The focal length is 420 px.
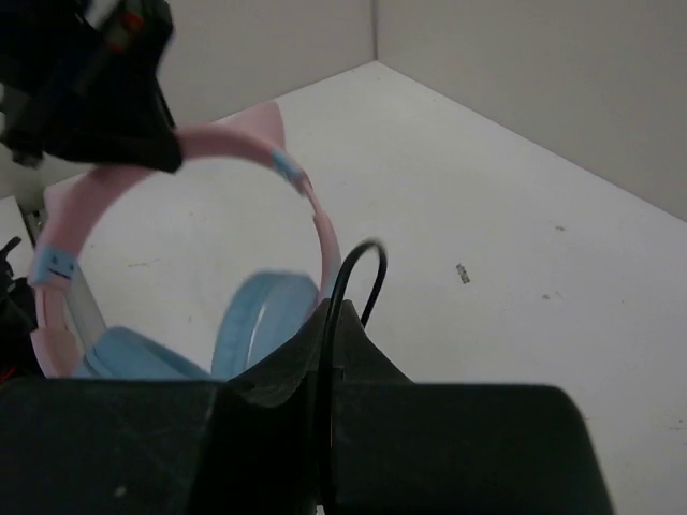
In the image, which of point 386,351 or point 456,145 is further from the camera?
point 456,145

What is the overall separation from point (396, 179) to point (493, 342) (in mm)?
302

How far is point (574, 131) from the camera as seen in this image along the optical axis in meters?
0.647

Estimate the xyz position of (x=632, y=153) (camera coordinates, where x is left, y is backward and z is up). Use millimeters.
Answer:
(-399, -594, 143)

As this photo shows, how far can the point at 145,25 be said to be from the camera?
0.172 meters

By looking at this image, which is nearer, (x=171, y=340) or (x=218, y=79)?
(x=171, y=340)

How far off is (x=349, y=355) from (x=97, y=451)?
0.212ft

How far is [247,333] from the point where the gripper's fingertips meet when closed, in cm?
6.8

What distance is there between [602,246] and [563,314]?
0.452ft

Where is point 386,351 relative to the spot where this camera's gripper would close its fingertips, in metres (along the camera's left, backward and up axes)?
(-0.043, -0.314, -0.087)

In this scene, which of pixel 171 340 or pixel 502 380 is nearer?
pixel 502 380

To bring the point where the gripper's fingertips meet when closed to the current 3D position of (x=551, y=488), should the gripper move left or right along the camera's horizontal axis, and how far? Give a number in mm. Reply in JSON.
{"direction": "right", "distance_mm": 19}

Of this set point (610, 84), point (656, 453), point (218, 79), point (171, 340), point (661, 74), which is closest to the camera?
point (656, 453)

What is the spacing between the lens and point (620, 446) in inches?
15.33

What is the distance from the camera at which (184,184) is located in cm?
66.6

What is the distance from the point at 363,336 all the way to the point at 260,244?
489mm

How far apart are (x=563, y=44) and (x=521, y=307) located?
390 mm

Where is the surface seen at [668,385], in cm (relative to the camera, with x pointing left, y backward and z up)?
(-32.3, -42.7, -13.4)

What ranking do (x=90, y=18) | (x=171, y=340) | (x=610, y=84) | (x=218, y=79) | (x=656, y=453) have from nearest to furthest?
(x=90, y=18)
(x=656, y=453)
(x=171, y=340)
(x=610, y=84)
(x=218, y=79)

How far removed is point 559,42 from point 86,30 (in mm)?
631

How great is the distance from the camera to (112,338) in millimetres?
220

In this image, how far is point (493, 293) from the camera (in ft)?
1.676

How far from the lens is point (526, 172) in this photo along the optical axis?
663 mm

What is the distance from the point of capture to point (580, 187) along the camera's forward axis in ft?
2.089

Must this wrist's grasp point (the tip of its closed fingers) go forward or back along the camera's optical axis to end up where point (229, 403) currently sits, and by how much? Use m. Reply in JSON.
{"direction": "back", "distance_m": 0.114}

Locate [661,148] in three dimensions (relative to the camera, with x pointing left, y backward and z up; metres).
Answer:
(-0.414, -0.559, 0.142)

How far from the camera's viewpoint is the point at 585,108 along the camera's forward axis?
61.5 cm
